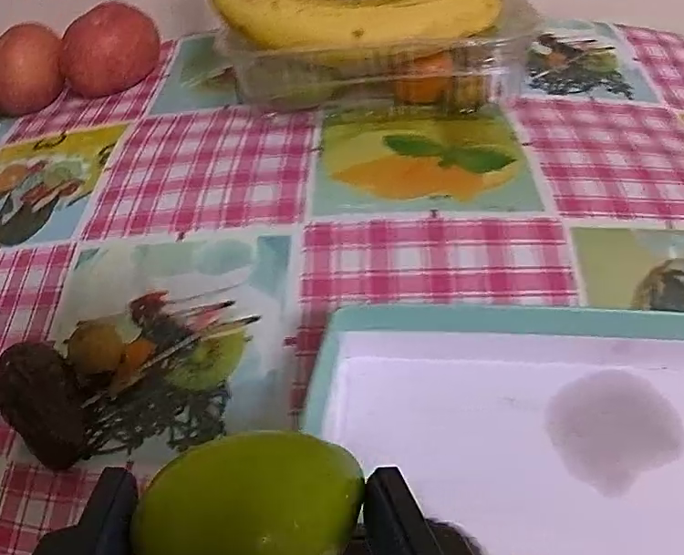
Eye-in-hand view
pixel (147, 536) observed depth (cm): 9.3
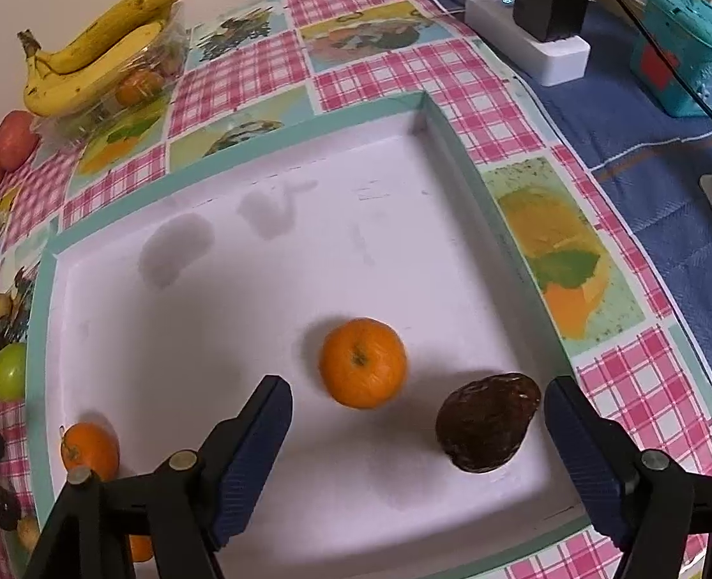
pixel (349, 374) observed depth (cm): 14.9
